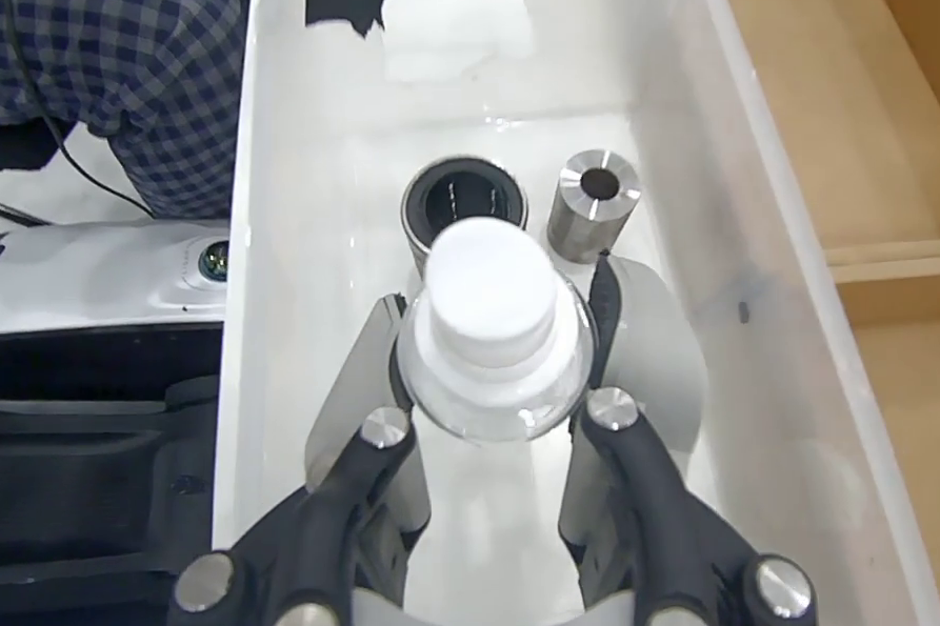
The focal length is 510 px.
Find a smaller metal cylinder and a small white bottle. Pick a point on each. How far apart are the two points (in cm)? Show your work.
Smaller metal cylinder: at (596, 197), depth ≈ 24.5 cm
Small white bottle: at (497, 336), depth ≈ 8.1 cm
Gap across the image ≈ 7.1 cm
Depth gap = 24.5 − 8.1 = 16.4 cm
Total distance = √(gap across the image² + depth gap²) = √(7.1² + 16.4²) = 17.9 cm
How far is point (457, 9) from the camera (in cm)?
23.1
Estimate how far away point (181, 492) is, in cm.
52.5
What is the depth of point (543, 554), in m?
0.227
